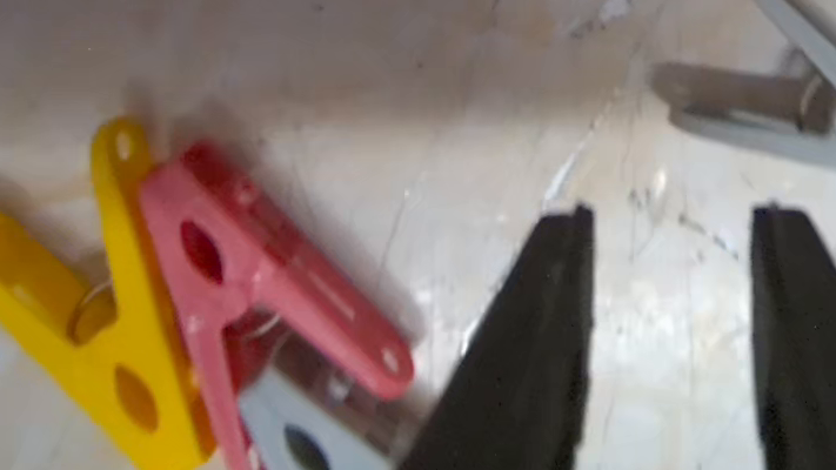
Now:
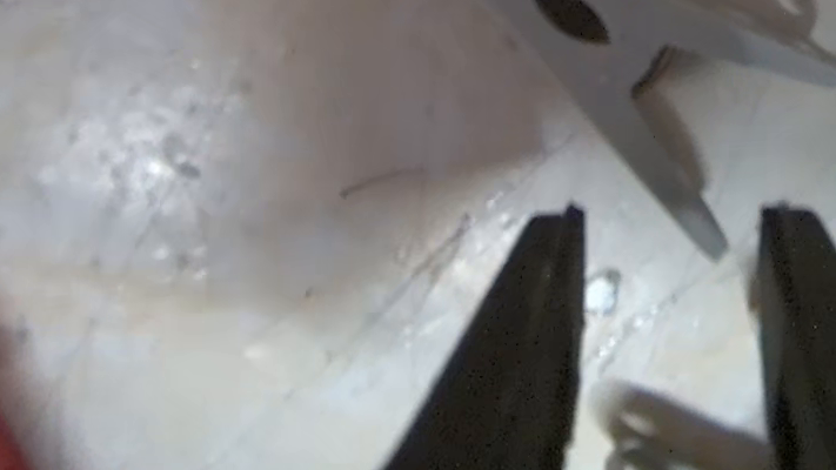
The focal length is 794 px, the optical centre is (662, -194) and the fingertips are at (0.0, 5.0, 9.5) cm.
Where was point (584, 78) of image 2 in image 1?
out of view
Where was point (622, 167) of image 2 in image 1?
out of view
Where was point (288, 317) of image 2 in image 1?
[414, 84]
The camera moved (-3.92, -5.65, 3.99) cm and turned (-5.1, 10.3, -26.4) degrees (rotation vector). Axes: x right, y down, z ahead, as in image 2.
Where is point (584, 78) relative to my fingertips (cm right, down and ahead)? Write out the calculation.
Match in image 1: out of view, so can't triangulate
Estimated depth ≈ 10.3 cm
Right of the camera ≈ -1.0 cm
Down from the camera ≈ 3.3 cm
Offset = (right, down, depth) - fingertips = (-1.0, 3.3, 10.3) - (0.0, 5.0, 9.5) = (-1.0, -1.7, 0.8) cm
Between the fingers? maybe
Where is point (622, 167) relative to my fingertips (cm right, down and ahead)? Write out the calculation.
Match in image 1: out of view, so can't triangulate
Estimated depth ≈ 11.3 cm
Right of the camera ≈ -0.6 cm
Down from the camera ≈ 4.8 cm
Offset = (right, down, depth) - fingertips = (-0.6, 4.8, 11.3) - (0.0, 5.0, 9.5) = (-0.6, -0.2, 1.8) cm
Between the fingers? no
